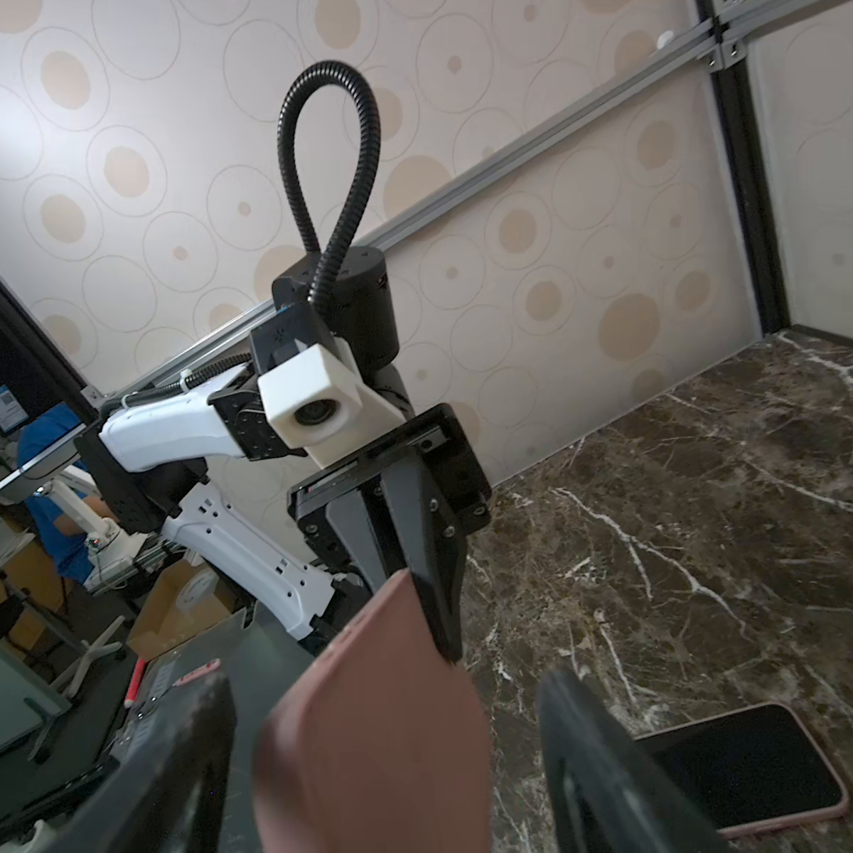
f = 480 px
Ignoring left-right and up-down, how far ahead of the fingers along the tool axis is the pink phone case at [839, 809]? Looks like 0.115 meters.
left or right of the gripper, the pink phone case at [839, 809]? The answer is right.
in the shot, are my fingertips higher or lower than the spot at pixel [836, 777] The fingertips are higher in the shot.
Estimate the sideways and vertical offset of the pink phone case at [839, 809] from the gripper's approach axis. Move the gripper 0.314 meters to the right and 0.283 meters down.
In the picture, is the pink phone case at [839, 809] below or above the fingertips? In the picture, the pink phone case at [839, 809] is below the fingertips.
